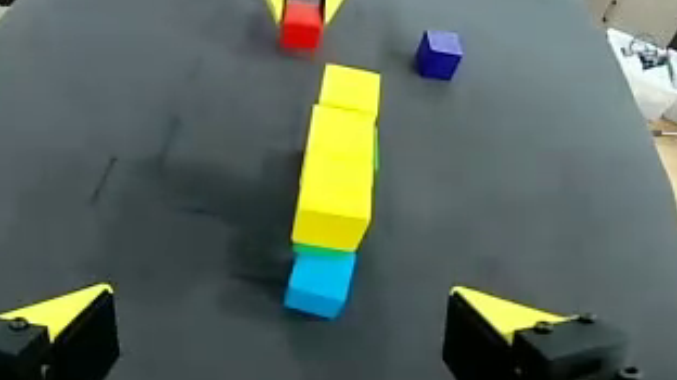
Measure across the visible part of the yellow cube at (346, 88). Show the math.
Physical span ~ 3.1 cm
Edges: (321, 83), (378, 96)
Apparent span = sqrt((378 - 321)**2 + (96 - 83)**2) = 58 px
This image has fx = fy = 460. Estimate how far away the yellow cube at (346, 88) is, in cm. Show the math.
Distance from the camera = focal length * physical span / apparent span = 460 * 3.1 / 58 = 24.6 cm
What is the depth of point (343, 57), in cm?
39.1
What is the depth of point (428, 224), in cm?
28.9
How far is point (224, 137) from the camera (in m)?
0.321
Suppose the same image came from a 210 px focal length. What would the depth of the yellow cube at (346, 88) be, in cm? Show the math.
Distance from the camera = focal length * physical span / apparent span = 210 * 3.1 / 58 = 11.2 cm
